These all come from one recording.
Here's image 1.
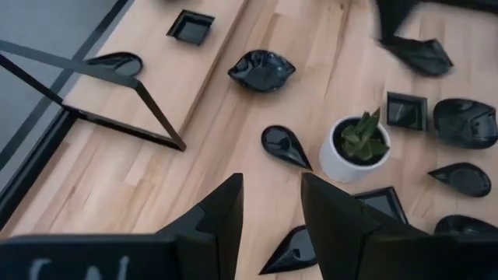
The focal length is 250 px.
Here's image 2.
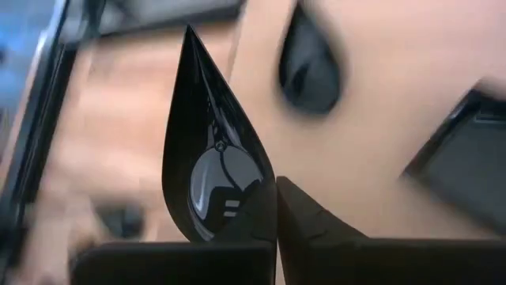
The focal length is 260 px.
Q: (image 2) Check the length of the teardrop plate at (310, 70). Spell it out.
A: three inches
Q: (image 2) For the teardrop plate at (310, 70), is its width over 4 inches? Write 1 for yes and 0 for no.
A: 0
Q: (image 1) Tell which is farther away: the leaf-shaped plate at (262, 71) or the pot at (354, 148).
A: the leaf-shaped plate
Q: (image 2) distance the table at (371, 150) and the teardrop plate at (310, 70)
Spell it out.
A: three inches
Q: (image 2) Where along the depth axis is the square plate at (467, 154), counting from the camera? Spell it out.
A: five inches
